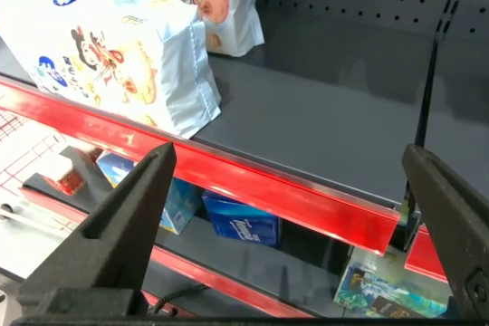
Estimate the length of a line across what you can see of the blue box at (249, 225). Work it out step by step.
Physical size ≈ 15.5 cm
Opposite edges: (208, 210), (279, 237)
Size in the image = √((279 − 208)² + (237 − 210)²) = 76 px
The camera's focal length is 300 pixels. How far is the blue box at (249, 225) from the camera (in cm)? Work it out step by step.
Distance from the camera = focal length × physical size ÷ size in the image = 300 × 15.5 ÷ 76 = 61.2 cm
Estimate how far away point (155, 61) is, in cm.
22.4
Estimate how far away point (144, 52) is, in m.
0.223
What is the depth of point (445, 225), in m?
0.094
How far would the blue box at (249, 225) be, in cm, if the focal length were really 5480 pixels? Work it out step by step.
Distance from the camera = focal length × physical size ÷ size in the image = 5480 × 15.5 ÷ 76 = 1117.6 cm
